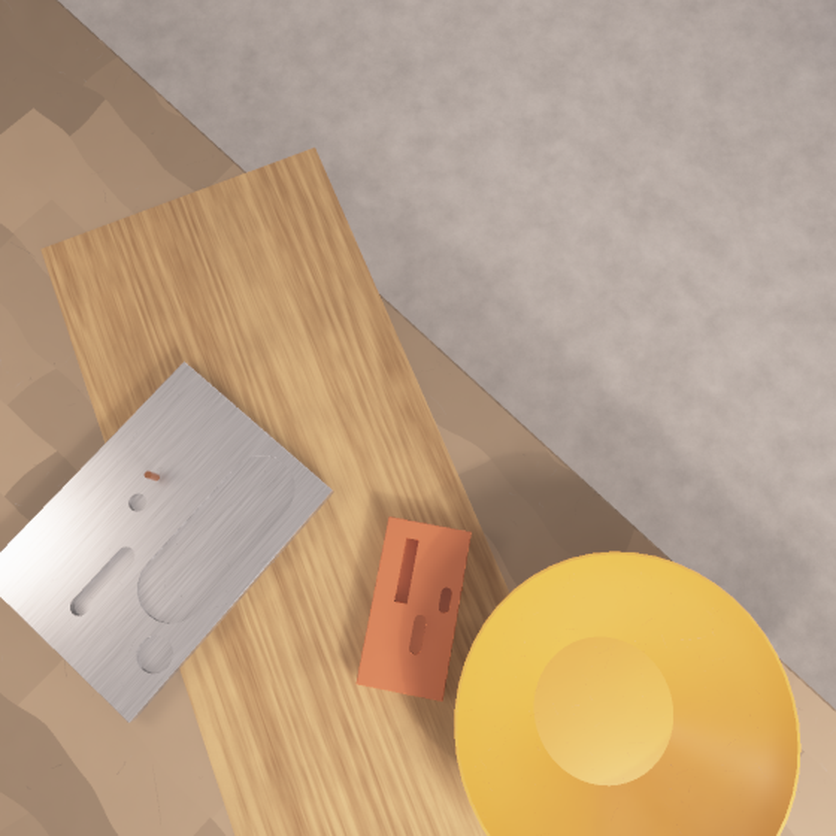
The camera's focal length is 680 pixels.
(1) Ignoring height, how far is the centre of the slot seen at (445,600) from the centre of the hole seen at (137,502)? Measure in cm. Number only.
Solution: 23.0
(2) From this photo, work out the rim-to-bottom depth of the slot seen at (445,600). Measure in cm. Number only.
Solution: 0.6
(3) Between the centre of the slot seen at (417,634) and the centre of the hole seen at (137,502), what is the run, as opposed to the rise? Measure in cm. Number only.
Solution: 22.0
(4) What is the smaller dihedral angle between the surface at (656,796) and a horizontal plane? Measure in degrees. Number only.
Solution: 39
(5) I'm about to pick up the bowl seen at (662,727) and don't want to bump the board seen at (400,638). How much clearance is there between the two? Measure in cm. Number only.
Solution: 2.9
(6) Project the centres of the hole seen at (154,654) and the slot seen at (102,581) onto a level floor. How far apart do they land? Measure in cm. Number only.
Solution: 6.3
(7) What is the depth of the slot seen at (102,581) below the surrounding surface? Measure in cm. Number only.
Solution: 0.6
